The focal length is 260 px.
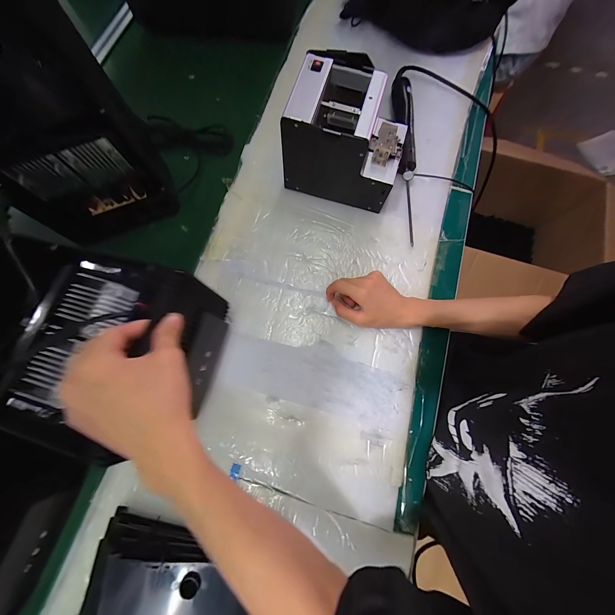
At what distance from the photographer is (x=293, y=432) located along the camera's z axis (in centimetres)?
38.2

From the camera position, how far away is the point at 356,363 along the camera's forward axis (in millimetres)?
411

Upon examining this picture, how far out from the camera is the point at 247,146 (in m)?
0.509

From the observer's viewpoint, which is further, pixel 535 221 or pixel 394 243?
pixel 535 221

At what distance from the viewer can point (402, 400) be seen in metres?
0.396

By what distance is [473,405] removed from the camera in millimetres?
311

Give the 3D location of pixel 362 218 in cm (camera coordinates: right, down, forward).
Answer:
(10.0, -16.1, 47.5)

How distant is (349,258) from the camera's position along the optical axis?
45.1 centimetres

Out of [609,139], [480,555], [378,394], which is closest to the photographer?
[480,555]

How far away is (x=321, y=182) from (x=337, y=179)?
0.102 ft

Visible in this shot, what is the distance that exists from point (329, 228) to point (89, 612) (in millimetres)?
587

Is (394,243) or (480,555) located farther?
(394,243)

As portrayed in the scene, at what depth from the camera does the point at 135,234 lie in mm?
503

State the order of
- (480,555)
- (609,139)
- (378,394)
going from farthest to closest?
(609,139) > (378,394) > (480,555)

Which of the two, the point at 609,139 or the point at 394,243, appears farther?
the point at 609,139

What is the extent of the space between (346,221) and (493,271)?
61.7 centimetres

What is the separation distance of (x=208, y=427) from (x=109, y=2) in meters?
0.949

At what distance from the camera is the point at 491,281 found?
0.831 meters

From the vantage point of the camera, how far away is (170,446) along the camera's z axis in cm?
20.0

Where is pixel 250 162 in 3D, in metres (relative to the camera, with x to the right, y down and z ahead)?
(-0.107, -0.273, 0.495)

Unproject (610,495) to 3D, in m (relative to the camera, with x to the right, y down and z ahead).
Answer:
(0.193, 0.120, 0.167)

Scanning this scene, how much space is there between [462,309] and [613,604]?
298mm

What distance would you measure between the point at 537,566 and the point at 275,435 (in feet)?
0.939
